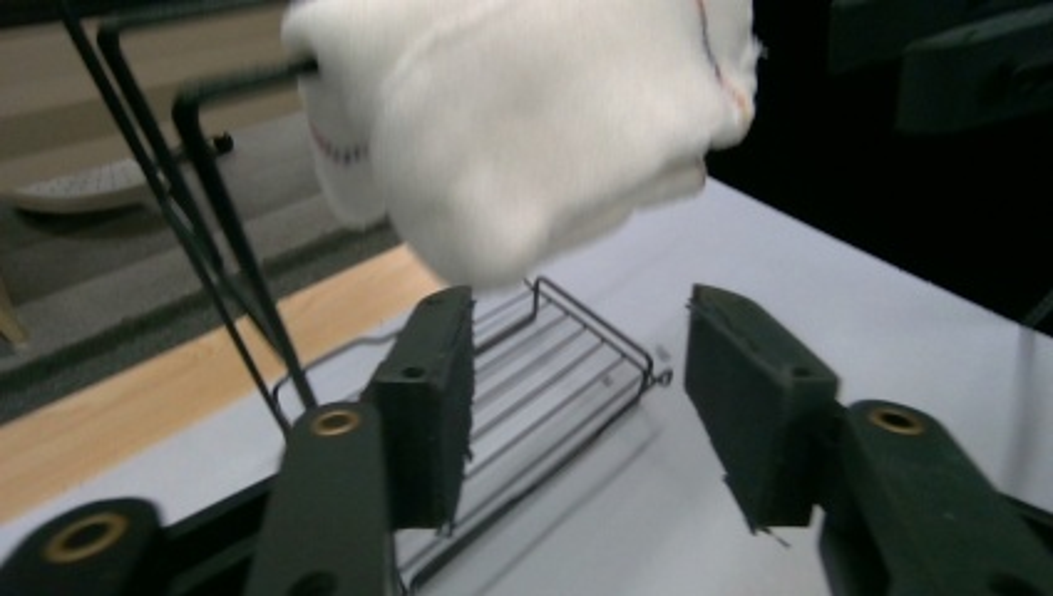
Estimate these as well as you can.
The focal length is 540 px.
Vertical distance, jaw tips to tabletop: 222 millimeters
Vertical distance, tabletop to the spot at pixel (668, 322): 0 millimeters
